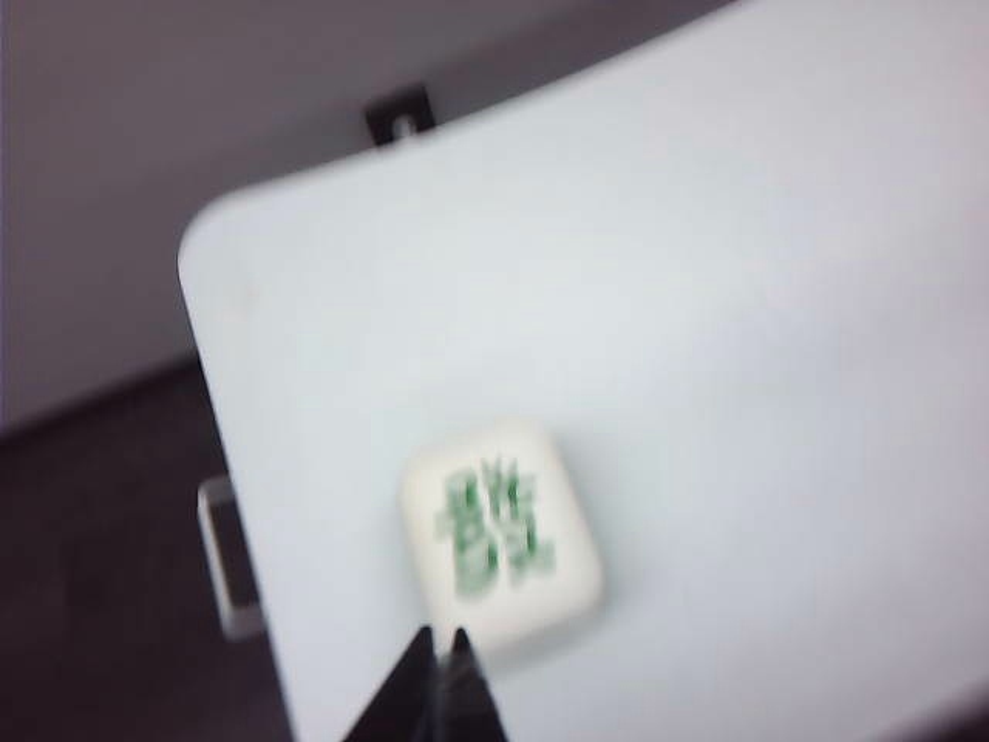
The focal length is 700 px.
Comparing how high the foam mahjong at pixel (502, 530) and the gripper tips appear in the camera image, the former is higher.
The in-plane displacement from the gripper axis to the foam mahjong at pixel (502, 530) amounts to 5 mm to the right and 147 mm down.
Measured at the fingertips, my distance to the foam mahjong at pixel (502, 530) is 239 mm.
